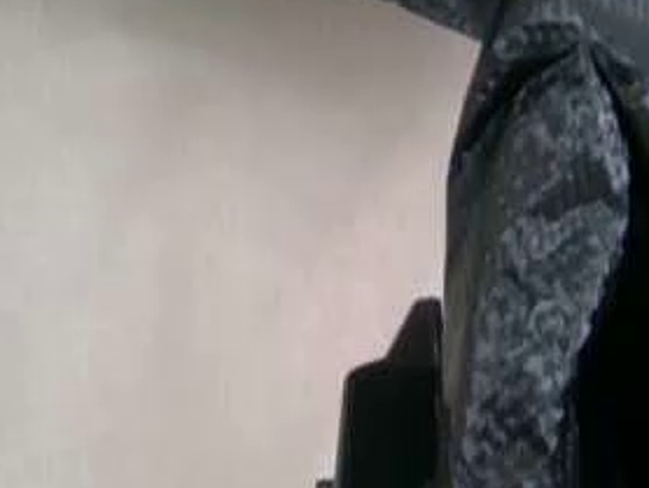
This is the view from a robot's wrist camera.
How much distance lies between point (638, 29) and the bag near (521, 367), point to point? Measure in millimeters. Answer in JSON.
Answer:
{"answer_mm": 38}
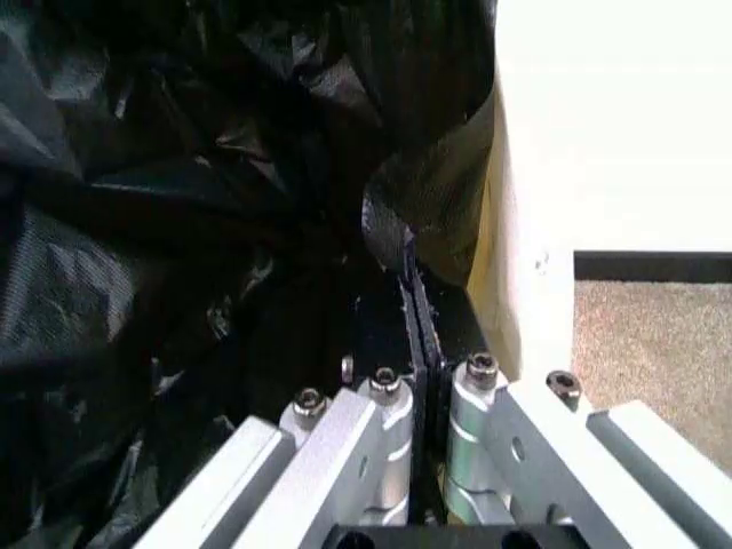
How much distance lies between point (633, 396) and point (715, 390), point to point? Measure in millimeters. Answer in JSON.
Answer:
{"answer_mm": 121}
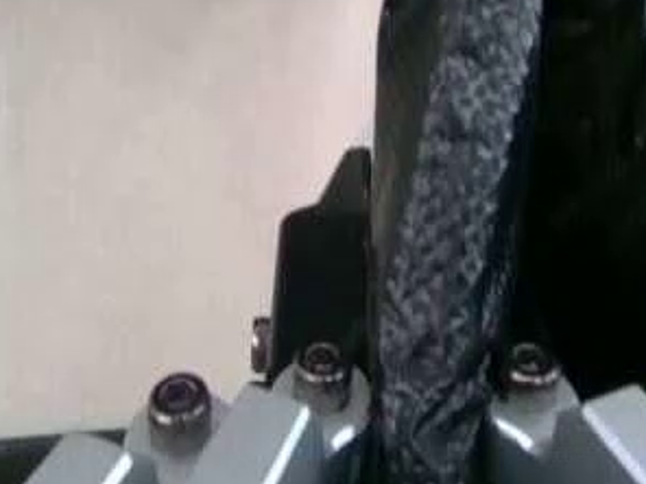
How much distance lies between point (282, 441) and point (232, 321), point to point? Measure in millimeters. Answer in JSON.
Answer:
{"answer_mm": 493}
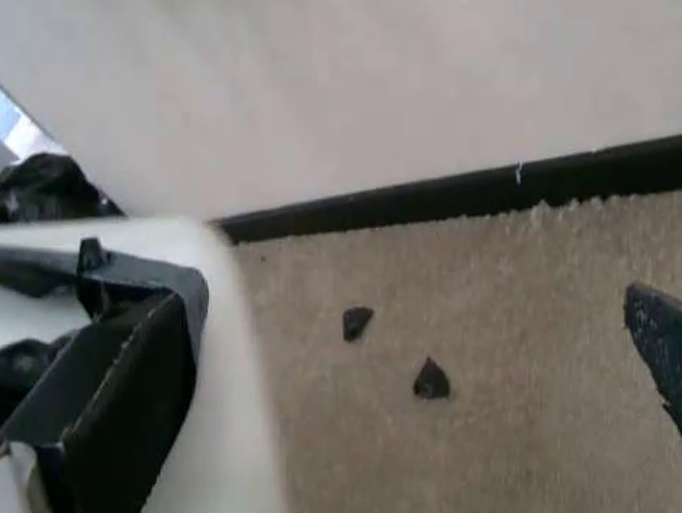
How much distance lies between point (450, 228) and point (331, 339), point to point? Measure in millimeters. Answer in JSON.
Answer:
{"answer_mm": 195}
